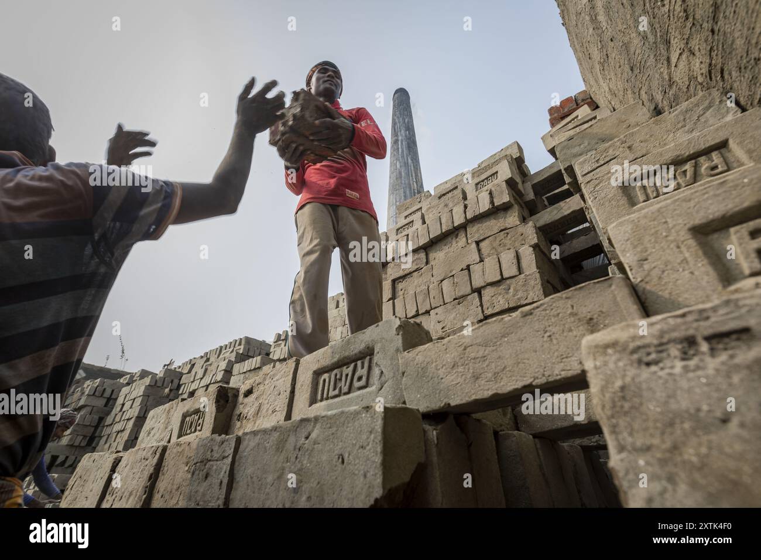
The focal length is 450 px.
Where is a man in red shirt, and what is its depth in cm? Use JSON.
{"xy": [335, 218], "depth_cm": 274.9}
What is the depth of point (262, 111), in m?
2.013
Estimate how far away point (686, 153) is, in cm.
170.9
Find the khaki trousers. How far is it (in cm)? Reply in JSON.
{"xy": [316, 273], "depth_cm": 251.2}
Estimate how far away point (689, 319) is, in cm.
119.8
